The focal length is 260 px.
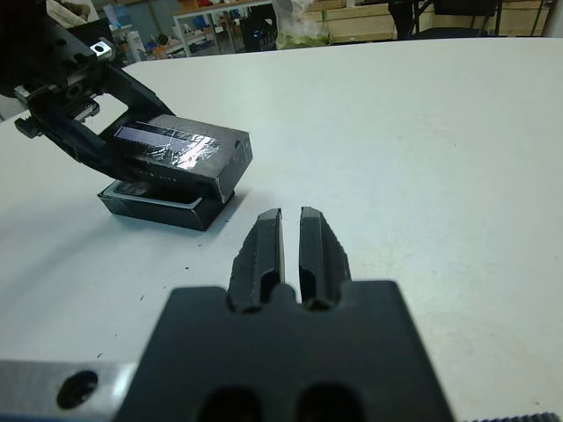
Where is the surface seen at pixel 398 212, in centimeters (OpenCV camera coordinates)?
(7.6, -0.9, 18.3)

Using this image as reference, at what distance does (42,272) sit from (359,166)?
268 millimetres

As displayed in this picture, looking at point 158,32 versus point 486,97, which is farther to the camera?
point 158,32

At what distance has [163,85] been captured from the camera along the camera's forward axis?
21.82 inches

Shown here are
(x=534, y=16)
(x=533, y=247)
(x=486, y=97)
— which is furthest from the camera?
(x=534, y=16)

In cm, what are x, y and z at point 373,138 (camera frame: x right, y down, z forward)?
(8.4, -8.8, 26.4)

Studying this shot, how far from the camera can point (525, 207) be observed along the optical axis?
16.8cm

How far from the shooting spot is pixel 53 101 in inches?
7.19

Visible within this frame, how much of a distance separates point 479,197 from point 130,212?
0.891ft

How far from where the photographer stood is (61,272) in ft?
0.631

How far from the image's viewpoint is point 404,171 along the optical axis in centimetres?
21.5

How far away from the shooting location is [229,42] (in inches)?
139.51

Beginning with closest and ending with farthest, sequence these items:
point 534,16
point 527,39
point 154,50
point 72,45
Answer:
1. point 72,45
2. point 527,39
3. point 534,16
4. point 154,50

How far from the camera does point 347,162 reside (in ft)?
0.785

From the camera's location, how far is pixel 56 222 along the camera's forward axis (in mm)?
241

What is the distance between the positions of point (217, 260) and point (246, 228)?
1.32 inches

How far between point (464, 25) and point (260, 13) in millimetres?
2429

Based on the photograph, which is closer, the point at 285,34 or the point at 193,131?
the point at 193,131

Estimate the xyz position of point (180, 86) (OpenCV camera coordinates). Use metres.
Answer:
(-0.223, -0.282, 0.528)

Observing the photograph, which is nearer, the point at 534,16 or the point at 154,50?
the point at 534,16

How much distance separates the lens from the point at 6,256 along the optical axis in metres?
0.216

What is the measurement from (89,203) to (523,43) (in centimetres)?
65.3

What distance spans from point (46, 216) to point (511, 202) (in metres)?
0.395
